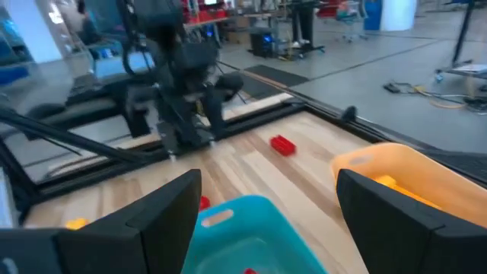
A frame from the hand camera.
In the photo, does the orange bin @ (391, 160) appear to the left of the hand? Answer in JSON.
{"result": false}
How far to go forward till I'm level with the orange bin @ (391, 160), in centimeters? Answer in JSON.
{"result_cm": 28.5}
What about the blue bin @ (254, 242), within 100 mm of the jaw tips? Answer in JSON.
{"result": false}
